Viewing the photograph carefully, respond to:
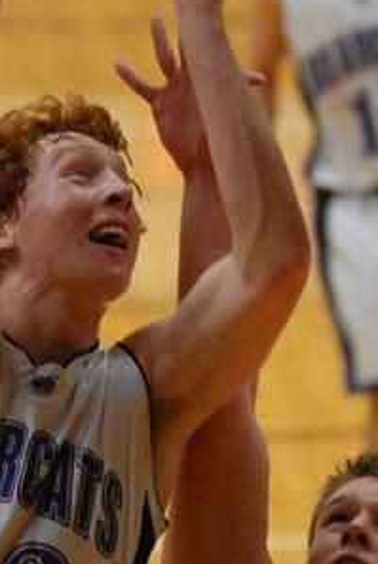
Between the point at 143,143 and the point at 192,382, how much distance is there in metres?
18.0

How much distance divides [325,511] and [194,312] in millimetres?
851

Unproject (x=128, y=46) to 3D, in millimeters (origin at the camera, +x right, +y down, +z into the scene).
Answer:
(-329, -1273, 28060)

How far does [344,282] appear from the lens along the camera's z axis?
17.0 metres

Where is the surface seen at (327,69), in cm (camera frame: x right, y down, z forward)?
(47, -72, 1760)

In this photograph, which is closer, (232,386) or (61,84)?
(232,386)

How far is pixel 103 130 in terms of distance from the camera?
27.5ft

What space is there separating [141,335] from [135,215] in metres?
0.19

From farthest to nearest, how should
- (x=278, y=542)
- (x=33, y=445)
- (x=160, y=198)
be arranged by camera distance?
(x=160, y=198) > (x=278, y=542) > (x=33, y=445)

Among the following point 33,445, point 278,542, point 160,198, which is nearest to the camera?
point 33,445

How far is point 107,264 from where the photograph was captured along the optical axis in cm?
787

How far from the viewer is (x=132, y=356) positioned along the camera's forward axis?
26.1 feet

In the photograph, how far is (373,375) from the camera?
1671 cm

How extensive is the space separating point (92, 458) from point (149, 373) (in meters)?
0.28

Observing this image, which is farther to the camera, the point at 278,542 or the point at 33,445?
the point at 278,542

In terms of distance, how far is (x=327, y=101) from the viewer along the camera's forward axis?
17.5m

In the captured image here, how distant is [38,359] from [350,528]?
0.85 m

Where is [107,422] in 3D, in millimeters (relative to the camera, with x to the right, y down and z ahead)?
(-122, 211, 7770)

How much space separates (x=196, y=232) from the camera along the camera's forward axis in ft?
27.4

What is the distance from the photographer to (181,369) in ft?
25.9

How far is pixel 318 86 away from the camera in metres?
17.6

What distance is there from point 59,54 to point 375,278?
1128 cm

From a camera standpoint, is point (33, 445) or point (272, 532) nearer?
point (33, 445)
